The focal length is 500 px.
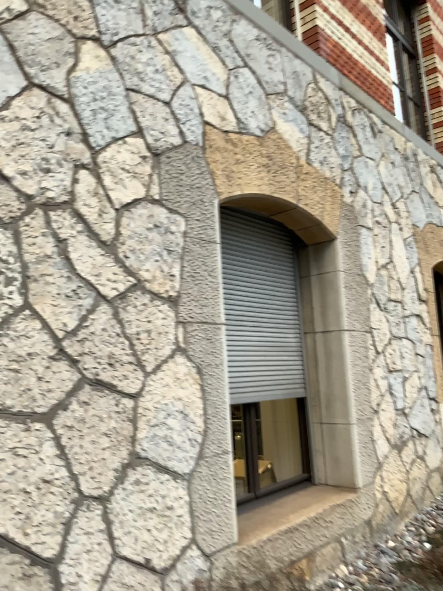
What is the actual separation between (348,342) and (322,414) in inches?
22.2

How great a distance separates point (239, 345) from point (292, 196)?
1.07m

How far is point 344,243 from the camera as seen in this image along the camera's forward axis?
3.92 meters

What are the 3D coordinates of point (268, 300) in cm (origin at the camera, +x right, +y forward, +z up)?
(34, 367, -4)

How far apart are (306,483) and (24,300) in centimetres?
272

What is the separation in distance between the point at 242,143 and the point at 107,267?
1348mm

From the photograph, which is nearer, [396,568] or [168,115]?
[396,568]

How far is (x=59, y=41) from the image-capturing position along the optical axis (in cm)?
216

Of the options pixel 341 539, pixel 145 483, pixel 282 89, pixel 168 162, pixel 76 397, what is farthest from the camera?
pixel 282 89

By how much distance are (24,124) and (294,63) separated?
2.40 m

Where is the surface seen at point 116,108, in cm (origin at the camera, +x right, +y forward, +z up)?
(-49, 236, 88)

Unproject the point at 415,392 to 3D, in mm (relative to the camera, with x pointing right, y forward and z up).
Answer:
(1741, 4543, -874)

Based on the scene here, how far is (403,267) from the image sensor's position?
15.7ft

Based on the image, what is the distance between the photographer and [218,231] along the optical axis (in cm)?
337

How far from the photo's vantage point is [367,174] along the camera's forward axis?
14.7ft

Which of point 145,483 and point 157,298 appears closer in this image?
point 145,483

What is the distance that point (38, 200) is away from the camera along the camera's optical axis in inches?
78.9

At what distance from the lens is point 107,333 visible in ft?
7.07

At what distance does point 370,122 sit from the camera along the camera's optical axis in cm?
471

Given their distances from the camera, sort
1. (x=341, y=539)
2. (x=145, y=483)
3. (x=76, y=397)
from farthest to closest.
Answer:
(x=341, y=539)
(x=145, y=483)
(x=76, y=397)

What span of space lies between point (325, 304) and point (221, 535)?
1892 mm

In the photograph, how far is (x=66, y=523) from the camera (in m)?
1.88
